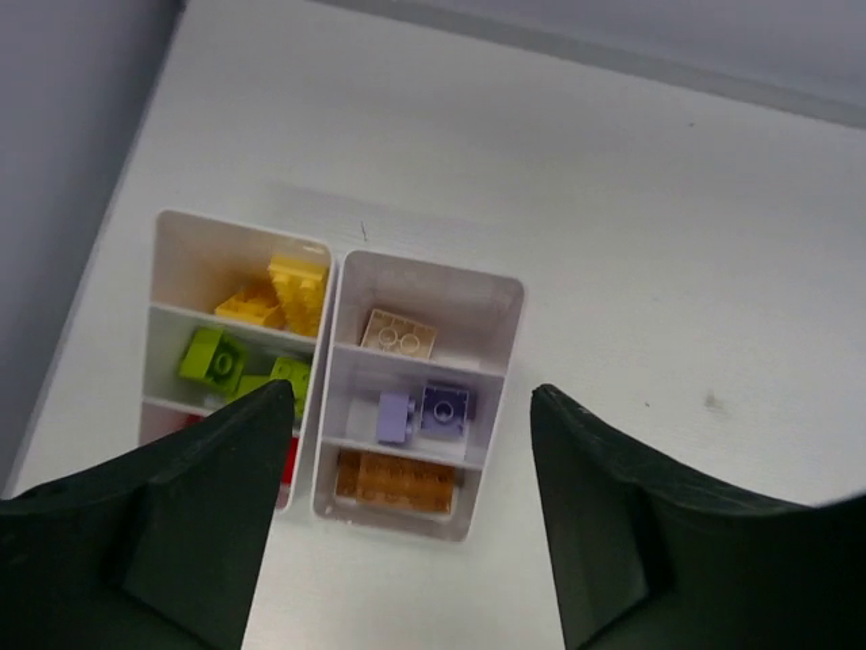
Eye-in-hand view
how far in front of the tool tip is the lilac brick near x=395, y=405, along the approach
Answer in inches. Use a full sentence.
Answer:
Projected onto the approach axis, the distance from the fingertips to the lilac brick near x=395, y=405 comes to 4.3 inches.
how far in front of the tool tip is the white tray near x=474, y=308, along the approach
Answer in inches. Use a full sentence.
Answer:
Projected onto the approach axis, the distance from the fingertips to the white tray near x=474, y=308 comes to 5.4 inches.
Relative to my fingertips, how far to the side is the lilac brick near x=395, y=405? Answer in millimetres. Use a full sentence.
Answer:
The sideways correction needed to align the end effector with the lilac brick near x=395, y=405 is 17 millimetres left.
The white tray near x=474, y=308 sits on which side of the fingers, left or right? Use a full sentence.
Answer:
To reach the white tray near x=474, y=308, the hand has to go right.
